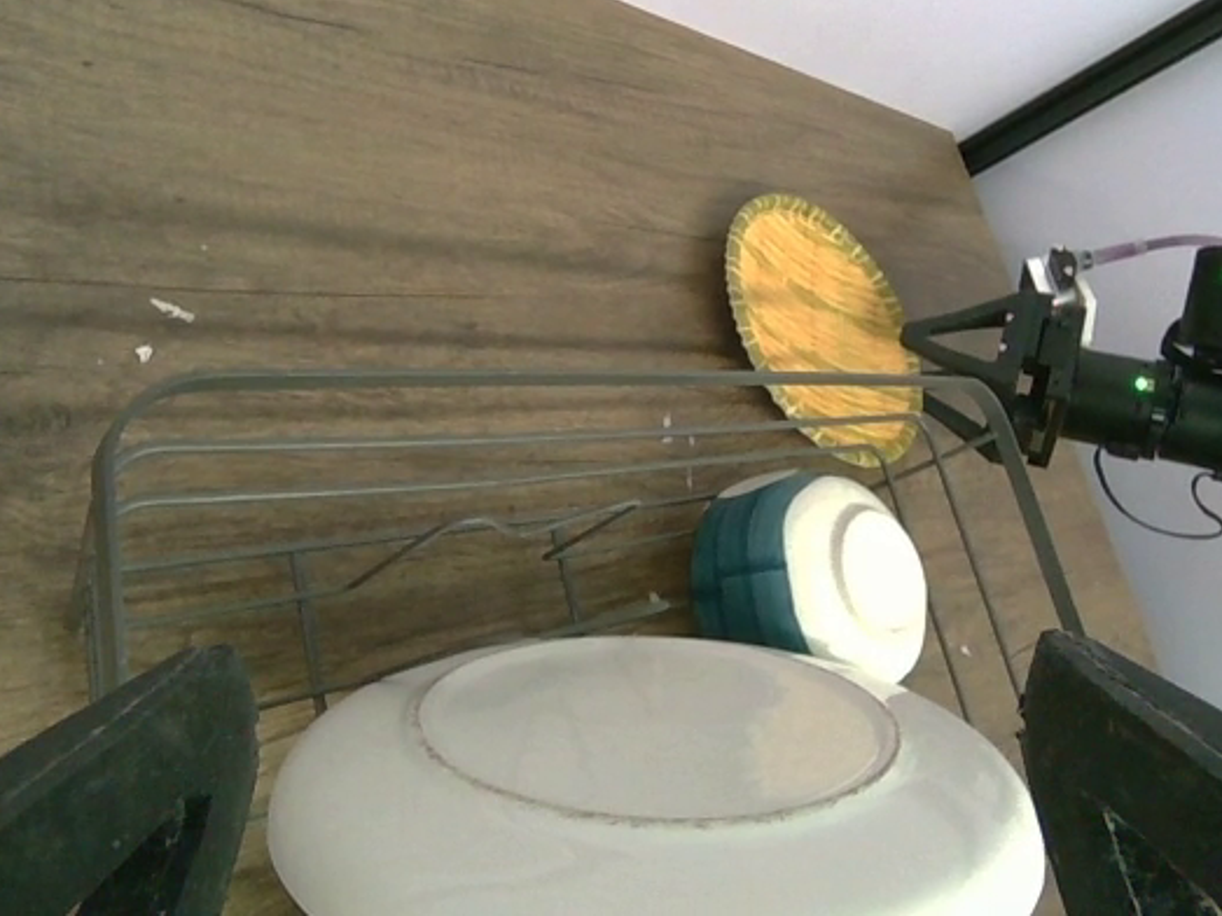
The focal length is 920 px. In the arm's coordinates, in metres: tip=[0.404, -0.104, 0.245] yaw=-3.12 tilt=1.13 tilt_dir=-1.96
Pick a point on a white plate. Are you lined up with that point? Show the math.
White plate: at (611, 774)
Where the gripper would land if it went straight down: (89, 829)
Offset right in the picture ≈ 0.080 m
Offset up in the picture ≈ 0.008 m
Picture right, in the arm's axes = (cos(yaw), sin(yaw)) = (cos(-3.12), sin(-3.12)) = (-1.000, -0.022)
Picture up, in the arm's axes = (-sin(yaw), cos(yaw)) = (0.022, -1.000)
Move = offset right × picture right + offset up × picture up = 0.080 × (-1.000, -0.022) + 0.008 × (0.022, -1.000) = (-0.080, -0.010) m
New position = tip + move = (0.404, -0.104) + (-0.080, -0.010) = (0.324, -0.114) m
Length of the move = √((-0.080)² + (-0.010)²) = 0.081 m
Lined up (within 0.02 m)? 0.081 ≥ 0.02, so no
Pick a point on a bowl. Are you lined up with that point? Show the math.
Bowl: at (807, 566)
Where the gripper would land if it went straight down: (89, 829)
Offset right in the picture ≈ 0.223 m
Offset up in the picture ≈ 0.102 m
Picture right, in the arm's axes = (cos(yaw), sin(yaw)) = (cos(-3.12), sin(-3.12)) = (-1.000, -0.022)
Picture up, in the arm's axes = (-sin(yaw), cos(yaw)) = (0.022, -1.000)
Move = offset right × picture right + offset up × picture up = 0.223 × (-1.000, -0.022) + 0.102 × (0.022, -1.000) = (-0.221, -0.107) m
New position = tip + move = (0.404, -0.104) + (-0.221, -0.107) = (0.183, -0.211) m
Length of the move = √((-0.221)² + (-0.107)²) = 0.246 m
Lined up (within 0.02 m)? 0.246 ≥ 0.02, so no
